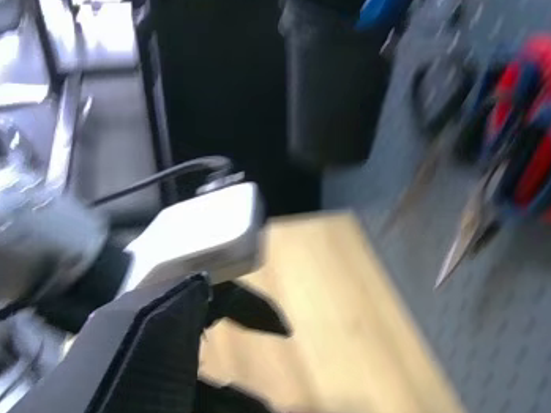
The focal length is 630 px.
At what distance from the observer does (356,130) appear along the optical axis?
1.353 ft

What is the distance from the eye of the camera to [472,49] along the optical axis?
0.36 meters

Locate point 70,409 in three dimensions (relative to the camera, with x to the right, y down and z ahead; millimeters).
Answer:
(-22, 22, 69)

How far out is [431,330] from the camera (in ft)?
1.57

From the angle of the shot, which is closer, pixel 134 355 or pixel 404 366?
pixel 134 355

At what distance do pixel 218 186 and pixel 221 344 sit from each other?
0.688 ft

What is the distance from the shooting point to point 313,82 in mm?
394

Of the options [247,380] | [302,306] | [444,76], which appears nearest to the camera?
[444,76]

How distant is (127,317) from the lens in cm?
8.4

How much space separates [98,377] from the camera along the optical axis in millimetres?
73

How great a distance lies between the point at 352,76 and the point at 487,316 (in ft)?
0.57

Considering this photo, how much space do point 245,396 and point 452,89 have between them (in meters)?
0.22

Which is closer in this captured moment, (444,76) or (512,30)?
(512,30)

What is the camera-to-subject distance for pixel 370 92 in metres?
0.40

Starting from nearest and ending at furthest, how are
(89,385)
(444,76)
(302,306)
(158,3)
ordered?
(89,385) → (444,76) → (302,306) → (158,3)

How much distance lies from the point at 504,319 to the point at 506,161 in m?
0.11

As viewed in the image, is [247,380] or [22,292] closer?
[22,292]

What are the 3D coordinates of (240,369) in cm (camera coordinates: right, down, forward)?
(-2.6, 12.8, 48.7)

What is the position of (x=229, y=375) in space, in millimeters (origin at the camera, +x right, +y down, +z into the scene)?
(-34, 131, 481)

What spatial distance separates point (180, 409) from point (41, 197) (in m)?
0.25

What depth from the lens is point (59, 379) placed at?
0.245 feet

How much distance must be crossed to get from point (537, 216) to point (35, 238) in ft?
0.82

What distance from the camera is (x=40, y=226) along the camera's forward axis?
310mm
